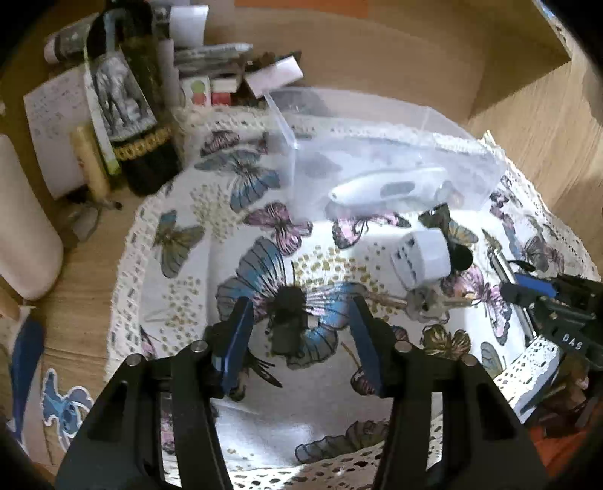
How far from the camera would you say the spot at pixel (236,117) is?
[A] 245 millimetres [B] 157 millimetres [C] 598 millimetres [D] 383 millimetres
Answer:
A
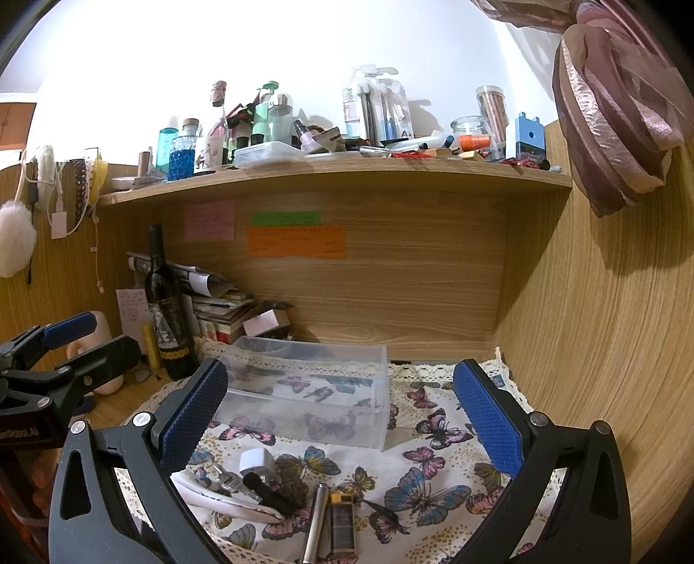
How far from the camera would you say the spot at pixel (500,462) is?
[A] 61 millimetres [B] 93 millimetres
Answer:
A
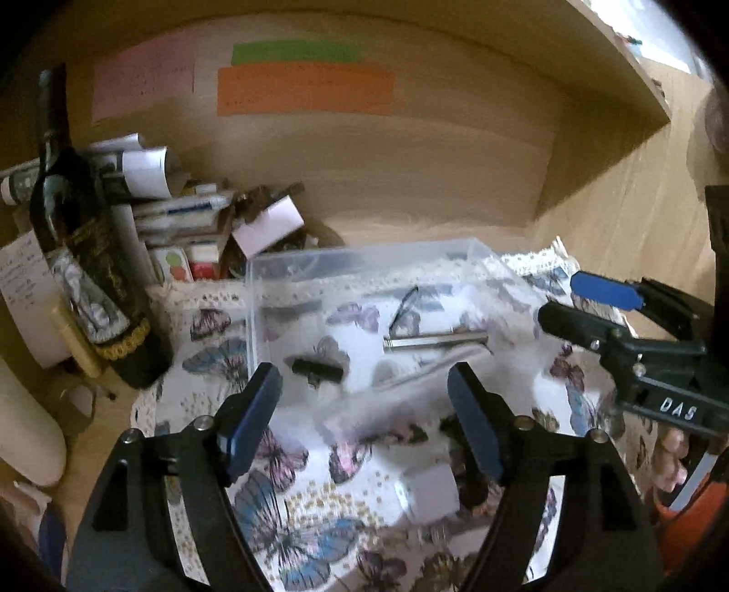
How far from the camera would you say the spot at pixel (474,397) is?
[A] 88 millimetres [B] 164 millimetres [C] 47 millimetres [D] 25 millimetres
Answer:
A
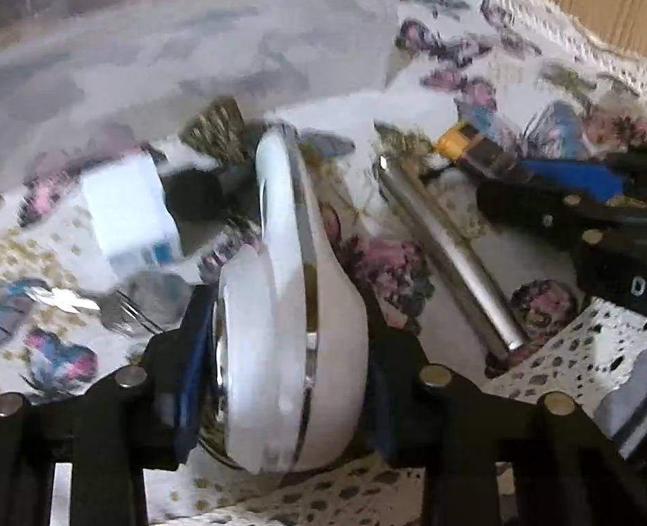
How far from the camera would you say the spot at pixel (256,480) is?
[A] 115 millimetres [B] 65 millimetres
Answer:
A
